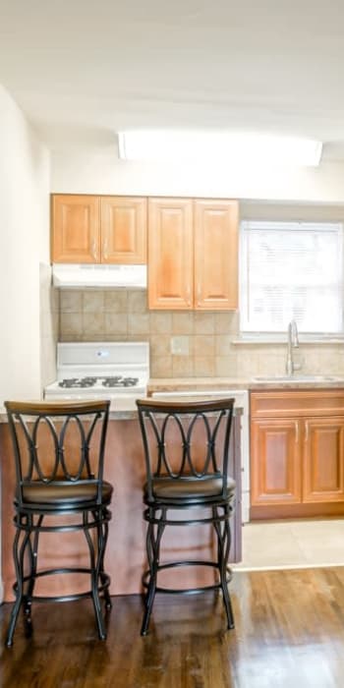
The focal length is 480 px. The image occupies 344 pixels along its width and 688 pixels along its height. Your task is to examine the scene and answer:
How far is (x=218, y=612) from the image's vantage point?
2.21 metres

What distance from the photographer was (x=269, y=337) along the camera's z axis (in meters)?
3.99

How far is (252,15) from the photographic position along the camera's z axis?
6.30ft

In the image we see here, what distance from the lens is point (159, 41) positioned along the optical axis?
6.89ft

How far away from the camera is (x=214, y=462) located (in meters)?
2.07

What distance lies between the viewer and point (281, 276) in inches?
159

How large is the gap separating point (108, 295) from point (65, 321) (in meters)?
0.41

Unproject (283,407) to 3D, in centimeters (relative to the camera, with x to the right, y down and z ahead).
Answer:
(78, 44, 334)

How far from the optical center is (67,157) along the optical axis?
3553 millimetres

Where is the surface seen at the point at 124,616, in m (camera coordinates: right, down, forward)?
(-0.22, 1.24, 2.18)

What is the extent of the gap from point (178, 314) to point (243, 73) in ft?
6.40

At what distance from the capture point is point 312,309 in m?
4.05

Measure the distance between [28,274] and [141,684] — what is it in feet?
7.08

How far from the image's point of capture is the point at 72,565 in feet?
7.57

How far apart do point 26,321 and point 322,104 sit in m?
2.12

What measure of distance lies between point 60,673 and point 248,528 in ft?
5.61

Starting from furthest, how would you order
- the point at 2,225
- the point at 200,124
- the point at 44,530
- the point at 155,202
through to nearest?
1. the point at 155,202
2. the point at 200,124
3. the point at 2,225
4. the point at 44,530

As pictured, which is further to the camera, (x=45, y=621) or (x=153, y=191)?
(x=153, y=191)

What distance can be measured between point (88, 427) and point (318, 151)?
8.35 ft

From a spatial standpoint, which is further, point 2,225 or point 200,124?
point 200,124

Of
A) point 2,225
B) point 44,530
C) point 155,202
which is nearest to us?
point 44,530

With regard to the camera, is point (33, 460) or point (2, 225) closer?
point (33, 460)

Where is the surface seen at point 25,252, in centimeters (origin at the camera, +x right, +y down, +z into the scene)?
(-87, -54, 285)
